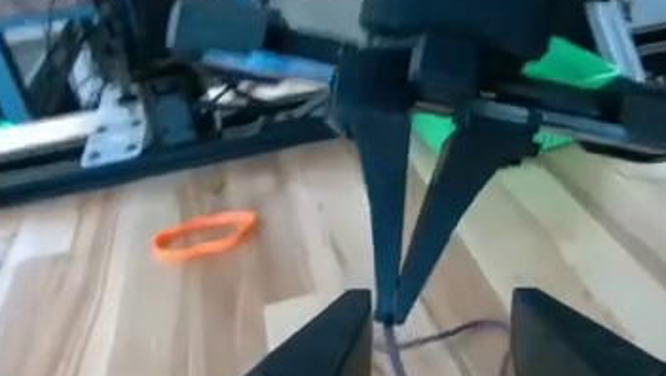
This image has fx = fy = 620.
<question>Please report the distance between the lens and pixel x=90, y=323. Use millimeters.</question>
<answer>384 mm.</answer>
<question>camera to pixel x=65, y=6 distance pls
Use millimeters.</question>
<answer>1465 mm or so.</answer>
<question>What's farther from the viewpoint: pixel x=575, y=188 or pixel x=222, y=8?</question>
<answer>It's pixel x=575, y=188.</answer>
<question>Check whether the distance from the camera to pixel x=560, y=48 is below 400 mm. Return a boolean.</question>
<answer>false</answer>
<question>distance from camera to pixel x=196, y=306 (millimeters)?</question>
<answer>Its depth is about 381 mm.</answer>
<question>I want to know how far pixel x=486, y=207 is from the camera. Use millimeters.</question>
<answer>420 mm from the camera.</answer>
